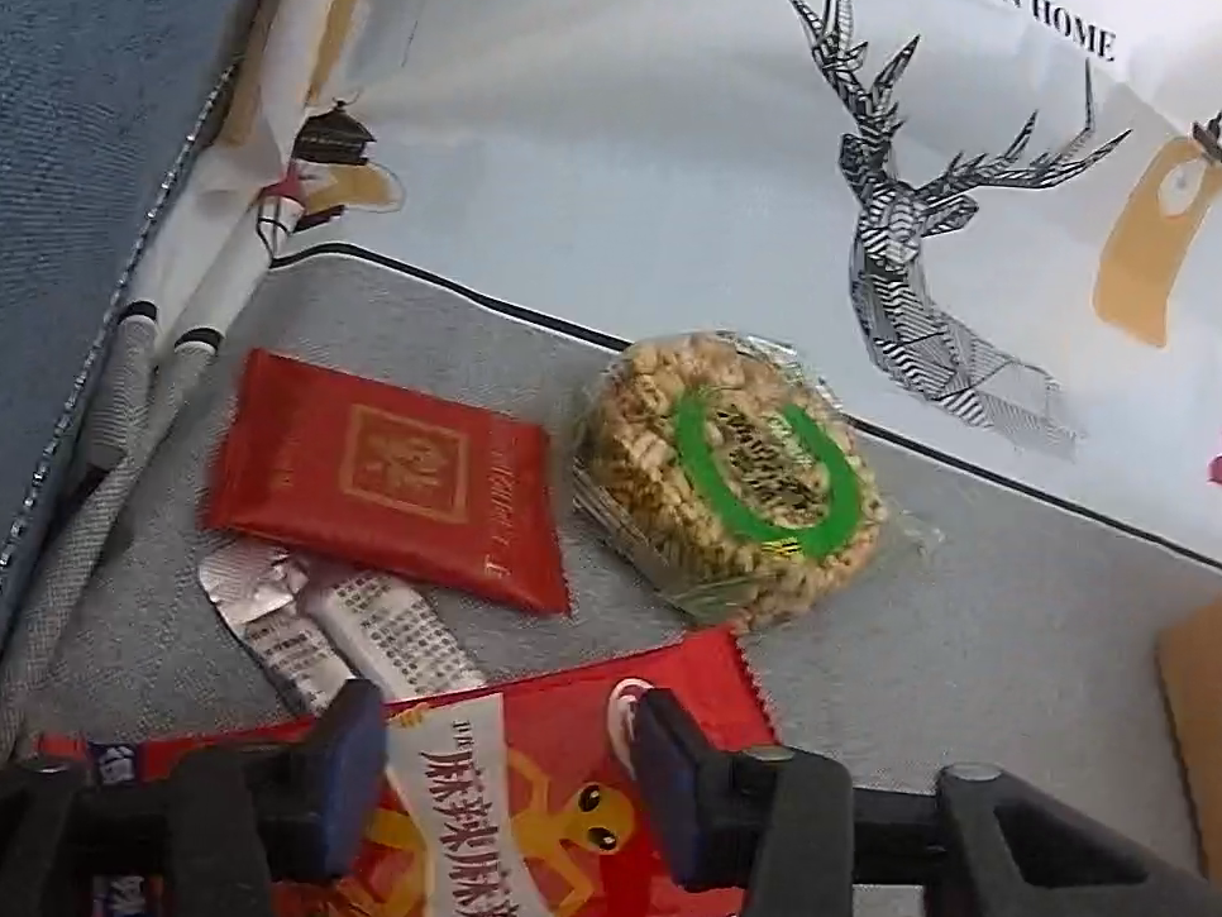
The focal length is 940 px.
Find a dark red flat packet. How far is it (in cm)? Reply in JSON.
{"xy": [388, 480], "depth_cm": 20.4}
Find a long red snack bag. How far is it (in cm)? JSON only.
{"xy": [528, 827], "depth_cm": 15.5}
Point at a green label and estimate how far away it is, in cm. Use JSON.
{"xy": [724, 480], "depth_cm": 22.1}
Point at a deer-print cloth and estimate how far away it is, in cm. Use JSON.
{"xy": [920, 144], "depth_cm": 34.8}
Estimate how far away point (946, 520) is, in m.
0.287
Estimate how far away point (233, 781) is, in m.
0.091
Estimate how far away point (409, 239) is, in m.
0.280
